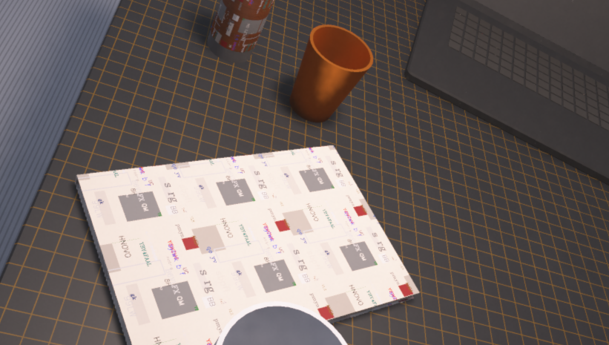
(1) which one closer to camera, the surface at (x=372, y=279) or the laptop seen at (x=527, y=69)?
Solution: The surface at (x=372, y=279) is closer to the camera.
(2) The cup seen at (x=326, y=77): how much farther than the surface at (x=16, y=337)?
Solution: The gap is 0.191 m.
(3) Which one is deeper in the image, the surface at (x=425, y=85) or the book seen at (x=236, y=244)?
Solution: The surface at (x=425, y=85) sits farther back.
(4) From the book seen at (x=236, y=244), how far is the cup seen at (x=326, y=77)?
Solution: Just about 0.188 m.
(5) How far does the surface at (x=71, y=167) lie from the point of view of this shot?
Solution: About 0.507 m from the camera.
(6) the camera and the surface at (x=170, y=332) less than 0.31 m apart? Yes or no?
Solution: no
